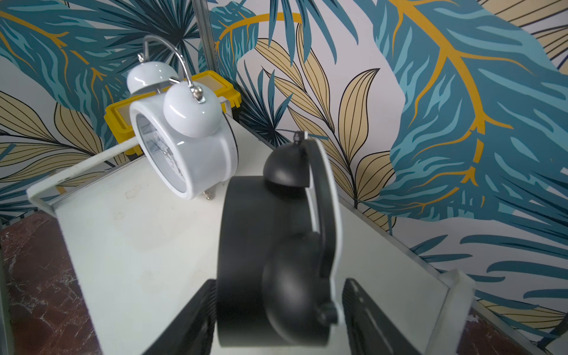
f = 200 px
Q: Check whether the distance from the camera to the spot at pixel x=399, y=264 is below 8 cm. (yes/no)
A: no
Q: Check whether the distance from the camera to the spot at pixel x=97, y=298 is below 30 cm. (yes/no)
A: yes
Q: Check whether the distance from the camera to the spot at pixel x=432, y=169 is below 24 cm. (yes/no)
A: no
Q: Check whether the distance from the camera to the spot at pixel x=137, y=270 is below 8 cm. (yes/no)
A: no
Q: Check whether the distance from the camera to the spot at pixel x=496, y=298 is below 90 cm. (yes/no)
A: yes
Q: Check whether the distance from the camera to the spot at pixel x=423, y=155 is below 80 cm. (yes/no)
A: yes
